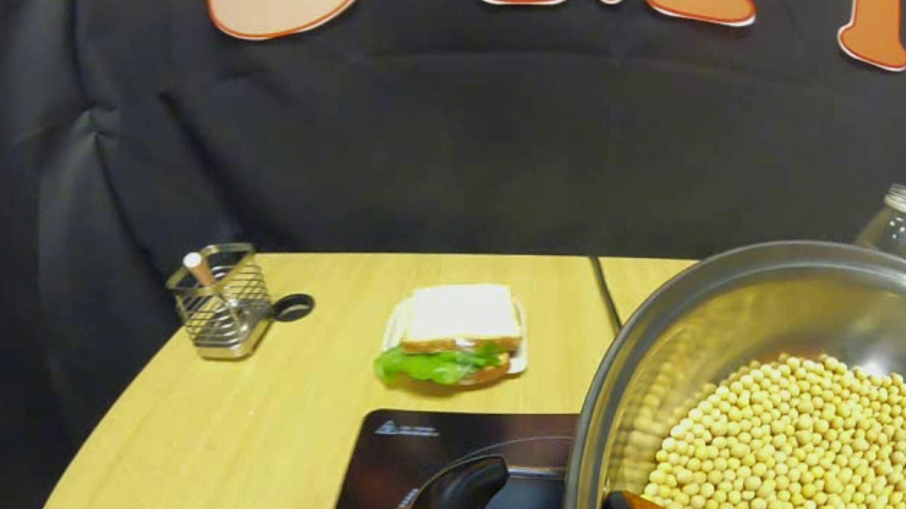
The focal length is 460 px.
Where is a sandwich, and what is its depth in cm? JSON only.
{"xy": [456, 322], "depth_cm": 40.4}
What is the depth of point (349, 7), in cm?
46.9
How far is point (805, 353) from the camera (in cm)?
20.3
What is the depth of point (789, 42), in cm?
45.6
